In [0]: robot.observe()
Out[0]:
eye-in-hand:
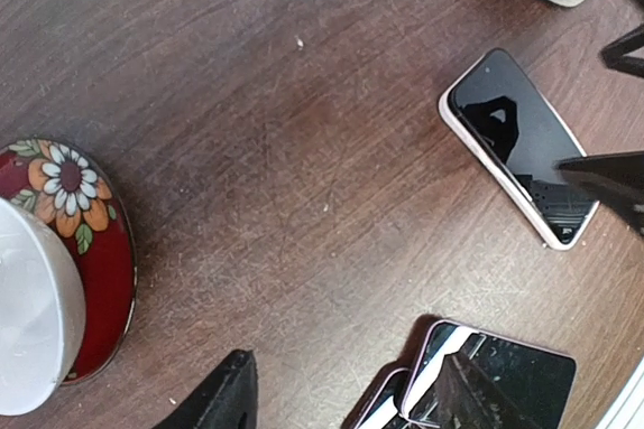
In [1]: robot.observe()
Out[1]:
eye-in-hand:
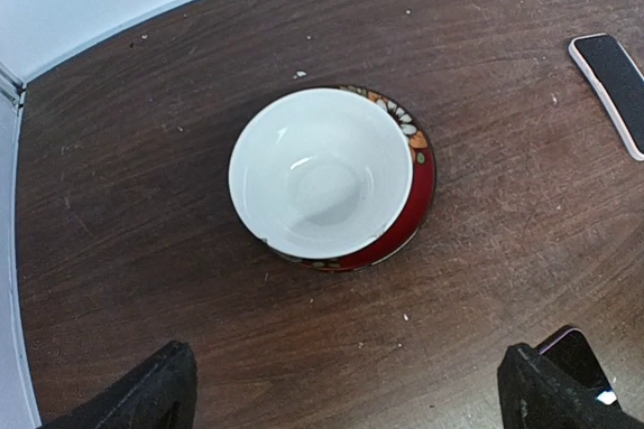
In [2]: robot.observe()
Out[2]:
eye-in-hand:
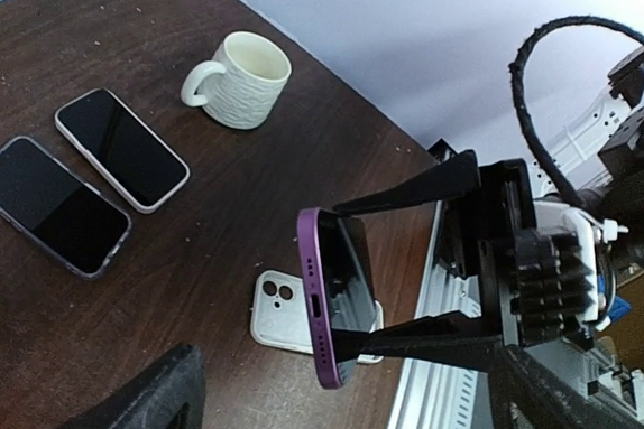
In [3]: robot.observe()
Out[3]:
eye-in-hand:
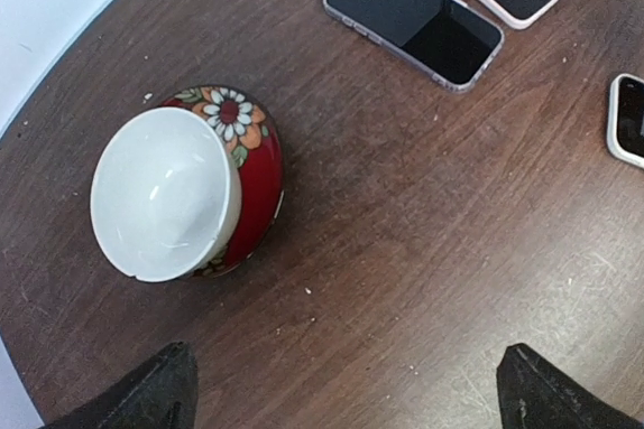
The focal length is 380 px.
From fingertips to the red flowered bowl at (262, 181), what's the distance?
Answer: ~19.7 centimetres.
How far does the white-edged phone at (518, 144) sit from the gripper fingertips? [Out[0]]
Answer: ~21.3 centimetres.
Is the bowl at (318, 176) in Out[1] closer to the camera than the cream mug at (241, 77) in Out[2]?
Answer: Yes.
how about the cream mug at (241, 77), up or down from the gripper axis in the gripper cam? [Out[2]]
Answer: Up.
